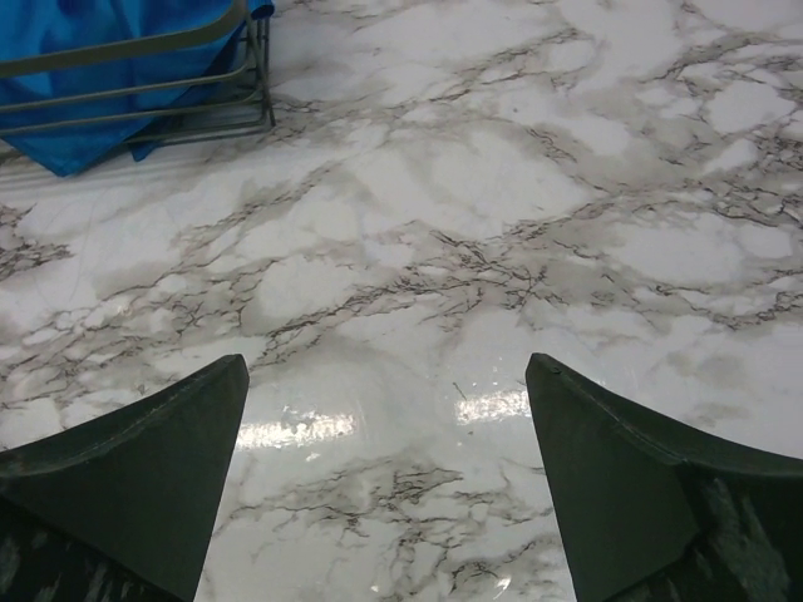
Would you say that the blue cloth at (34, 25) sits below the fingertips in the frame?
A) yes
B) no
B
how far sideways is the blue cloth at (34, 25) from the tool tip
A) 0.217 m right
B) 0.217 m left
B
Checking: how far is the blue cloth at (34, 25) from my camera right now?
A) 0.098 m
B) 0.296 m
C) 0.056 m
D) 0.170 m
B
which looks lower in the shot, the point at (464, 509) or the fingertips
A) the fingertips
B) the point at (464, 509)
B
